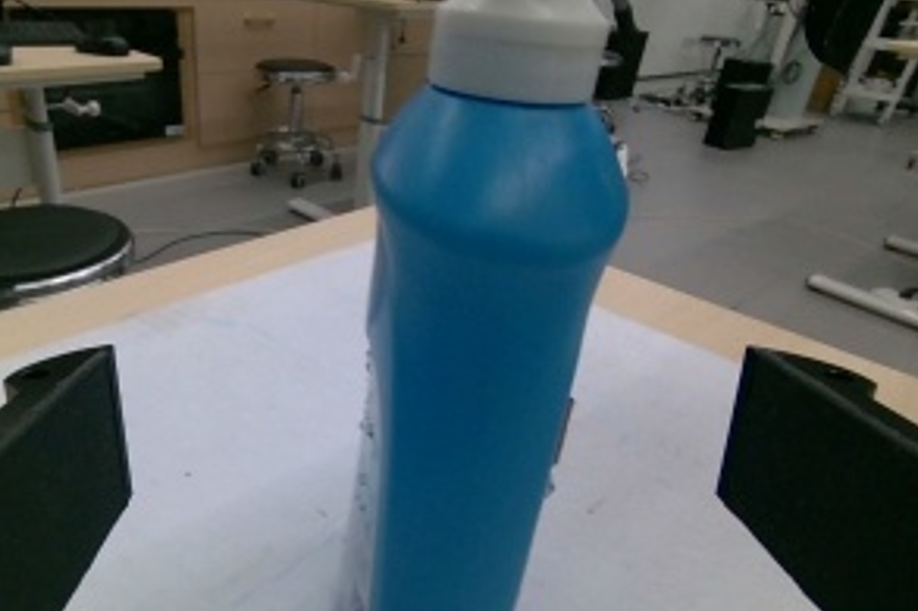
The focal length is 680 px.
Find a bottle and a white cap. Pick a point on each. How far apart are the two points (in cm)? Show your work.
Bottle: pixel (484, 377), depth: about 13.1 cm
White cap: pixel (521, 39), depth: about 11.7 cm
Gap across the image: about 5.9 cm
Depth gap = 13.1 - 11.7 = 1.4 cm
Distance = sqrt(gap across the image^2 + depth gap^2) = sqrt(5.9^2 + 1.4^2) = 6.1 cm
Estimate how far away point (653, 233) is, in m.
2.551
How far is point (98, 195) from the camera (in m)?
2.387
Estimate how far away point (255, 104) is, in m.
2.740
